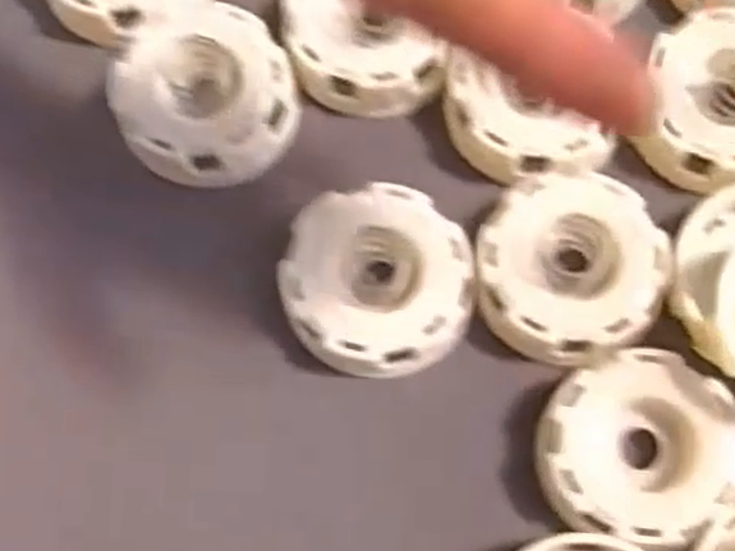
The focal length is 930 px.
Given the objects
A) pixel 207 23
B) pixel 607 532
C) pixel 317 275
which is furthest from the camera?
pixel 207 23

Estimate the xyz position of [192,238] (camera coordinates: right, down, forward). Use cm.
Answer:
(-6.6, -1.3, 35.4)

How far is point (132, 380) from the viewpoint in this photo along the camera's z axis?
1.098ft

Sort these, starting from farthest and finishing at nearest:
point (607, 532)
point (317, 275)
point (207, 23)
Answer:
point (207, 23)
point (317, 275)
point (607, 532)

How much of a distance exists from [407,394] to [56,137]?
16.8cm

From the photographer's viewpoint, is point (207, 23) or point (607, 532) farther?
point (207, 23)

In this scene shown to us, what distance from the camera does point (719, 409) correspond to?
30.2 centimetres

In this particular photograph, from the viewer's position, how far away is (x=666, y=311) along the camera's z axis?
332 millimetres

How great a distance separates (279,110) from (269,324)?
0.08 meters

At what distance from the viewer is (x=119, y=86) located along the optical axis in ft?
1.17

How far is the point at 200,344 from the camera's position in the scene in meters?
0.34

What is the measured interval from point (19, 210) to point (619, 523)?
9.66 inches

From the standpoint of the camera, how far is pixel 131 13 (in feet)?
1.22

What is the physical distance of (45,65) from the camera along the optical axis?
1.252 ft

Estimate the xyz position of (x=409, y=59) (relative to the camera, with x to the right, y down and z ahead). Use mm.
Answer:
(16, -79, 350)

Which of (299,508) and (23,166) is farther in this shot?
(23,166)

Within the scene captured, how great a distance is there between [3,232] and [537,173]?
0.20 m

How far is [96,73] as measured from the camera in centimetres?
37.7

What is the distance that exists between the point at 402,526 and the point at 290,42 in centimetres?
18.3

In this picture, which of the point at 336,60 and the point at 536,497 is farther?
the point at 336,60

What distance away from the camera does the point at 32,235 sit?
353 mm

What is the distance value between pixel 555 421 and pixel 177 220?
160 millimetres

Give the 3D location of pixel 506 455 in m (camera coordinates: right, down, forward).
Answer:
(0.049, 0.064, 0.321)
